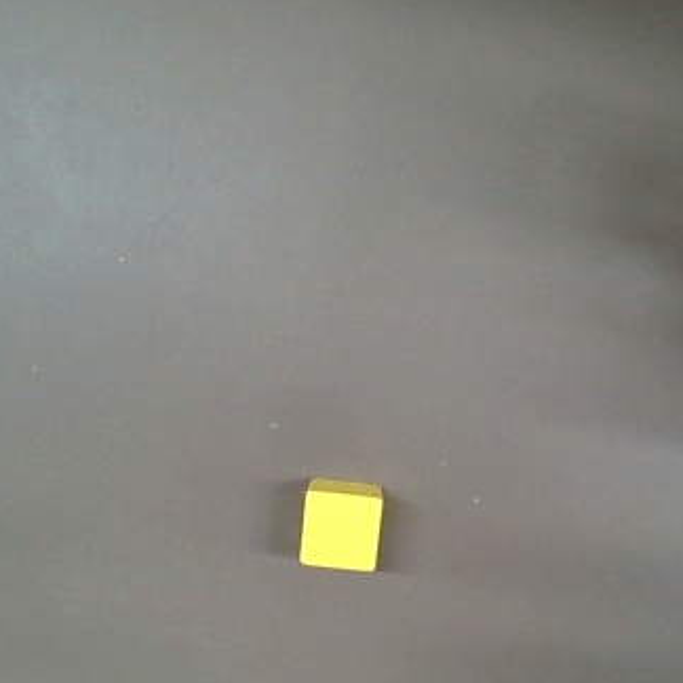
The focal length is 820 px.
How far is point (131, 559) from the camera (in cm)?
58.0
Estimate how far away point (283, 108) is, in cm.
53.9
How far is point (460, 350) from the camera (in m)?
0.565
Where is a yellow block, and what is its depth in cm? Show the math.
Pixel: (344, 511)
Endpoints: (305, 521), (380, 529)
Size in the image = sqrt((380 - 305)^2 + (529 - 521)^2) = 75 px
Real size: about 4.9 cm
Depth = focal length * real size / size in the image = 820 * 4.9 / 75 = 53.6 cm
